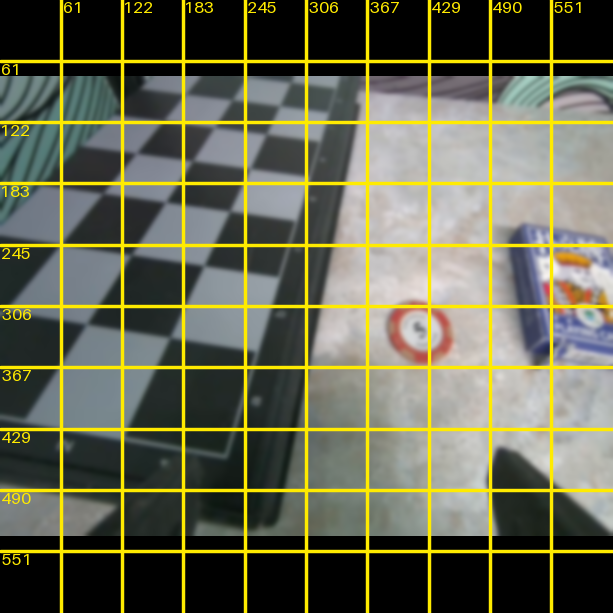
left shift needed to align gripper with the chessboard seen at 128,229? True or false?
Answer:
True
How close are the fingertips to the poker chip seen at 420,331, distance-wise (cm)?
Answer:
Right now, the poker chip seen at 420,331 is 10.7 centimeters from the gripper tips.
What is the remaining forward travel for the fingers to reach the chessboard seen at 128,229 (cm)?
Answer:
The approach depth from the fingertips to the chessboard seen at 128,229 is about 10.7 centimeters.
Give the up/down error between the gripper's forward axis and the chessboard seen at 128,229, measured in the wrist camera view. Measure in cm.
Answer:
The up/down offset of the chessboard seen at 128,229 from the tool axis, in the gripper's frame, is 4.1 centimeters up.
